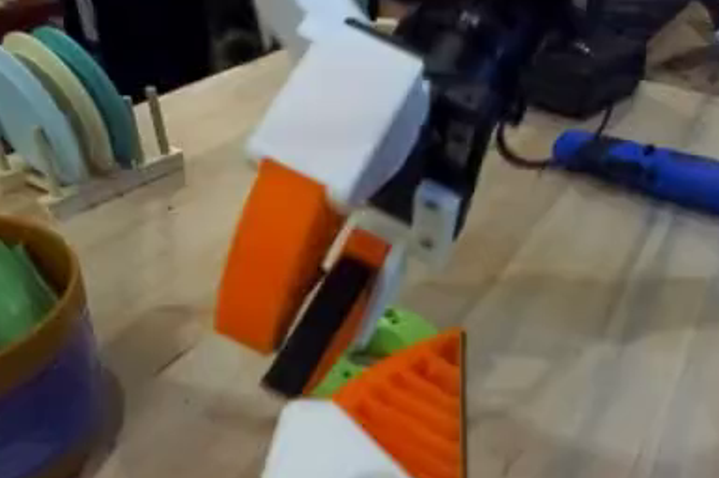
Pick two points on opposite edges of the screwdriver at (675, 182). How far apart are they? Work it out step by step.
Physical span ≈ 4.1 cm
Edges: (671, 200), (682, 154)
Apparent span = √((682 - 671)² + (200 - 154)²) = 47 px
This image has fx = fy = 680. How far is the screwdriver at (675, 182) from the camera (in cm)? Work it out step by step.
Distance from the camera = focal length × physical span / apparent span = 680 × 4.1 / 47 = 59.3 cm
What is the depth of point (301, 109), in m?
0.215
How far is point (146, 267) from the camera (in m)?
0.486
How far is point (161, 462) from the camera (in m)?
0.352
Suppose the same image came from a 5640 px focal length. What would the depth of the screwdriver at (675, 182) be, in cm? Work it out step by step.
Distance from the camera = focal length × physical span / apparent span = 5640 × 4.1 / 47 = 492.0 cm
